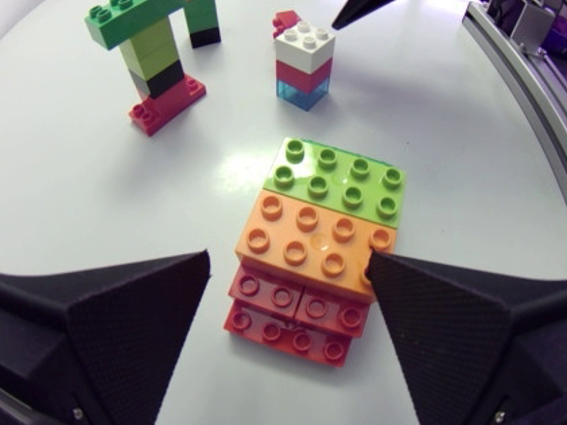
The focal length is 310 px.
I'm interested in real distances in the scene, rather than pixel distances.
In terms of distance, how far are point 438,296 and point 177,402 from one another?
152mm

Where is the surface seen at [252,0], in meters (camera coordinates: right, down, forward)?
(-0.041, -0.265, 0.318)

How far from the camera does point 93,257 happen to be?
17.8 cm

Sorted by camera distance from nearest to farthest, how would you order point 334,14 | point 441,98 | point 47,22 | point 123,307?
1. point 123,307
2. point 441,98
3. point 334,14
4. point 47,22

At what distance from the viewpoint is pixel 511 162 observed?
0.693 feet

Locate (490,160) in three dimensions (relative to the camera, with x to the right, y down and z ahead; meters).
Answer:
(0.174, -0.039, 0.212)

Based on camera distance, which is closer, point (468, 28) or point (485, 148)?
point (485, 148)

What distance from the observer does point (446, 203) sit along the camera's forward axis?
19.5 centimetres

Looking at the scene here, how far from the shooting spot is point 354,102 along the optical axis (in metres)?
0.236

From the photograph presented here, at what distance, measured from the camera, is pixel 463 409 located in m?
0.053

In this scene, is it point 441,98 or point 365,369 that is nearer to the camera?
point 365,369

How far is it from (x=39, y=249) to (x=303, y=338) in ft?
0.657

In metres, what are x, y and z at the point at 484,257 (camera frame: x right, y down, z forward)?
(0.137, 0.035, 0.177)

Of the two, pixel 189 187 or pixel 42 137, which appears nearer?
pixel 189 187

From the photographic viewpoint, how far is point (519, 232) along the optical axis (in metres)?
0.184

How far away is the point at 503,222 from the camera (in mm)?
188

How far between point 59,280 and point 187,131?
0.184m

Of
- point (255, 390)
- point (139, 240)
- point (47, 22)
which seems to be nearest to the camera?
point (255, 390)

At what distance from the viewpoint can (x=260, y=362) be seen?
6.09 inches

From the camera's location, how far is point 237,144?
0.712 feet

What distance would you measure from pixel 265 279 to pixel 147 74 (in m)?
0.157

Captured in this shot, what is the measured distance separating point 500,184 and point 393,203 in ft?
0.483

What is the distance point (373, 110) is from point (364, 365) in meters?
0.189
